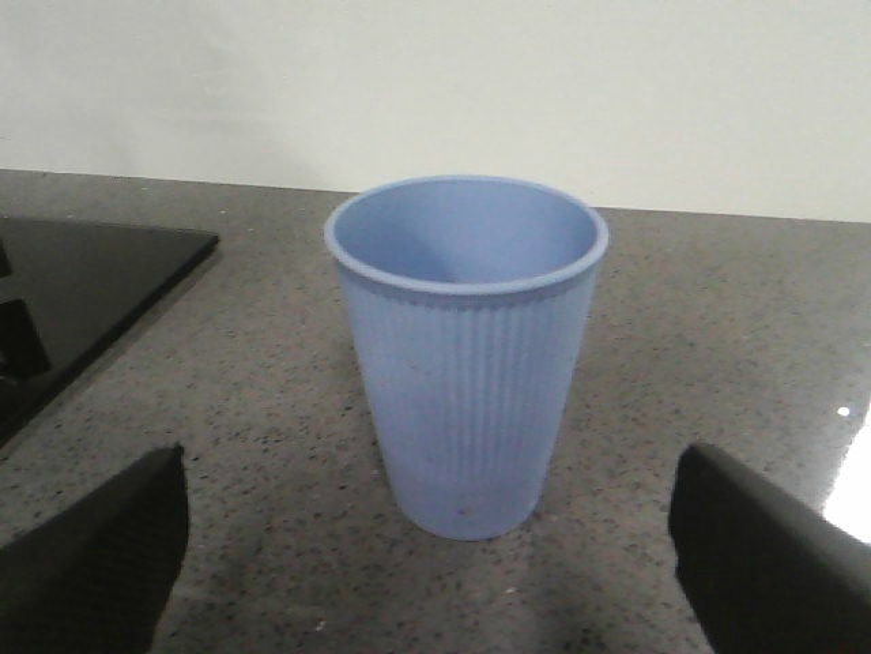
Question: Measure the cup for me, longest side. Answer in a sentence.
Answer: I'd guess 11.5 centimetres.

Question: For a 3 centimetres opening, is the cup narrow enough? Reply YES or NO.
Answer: NO

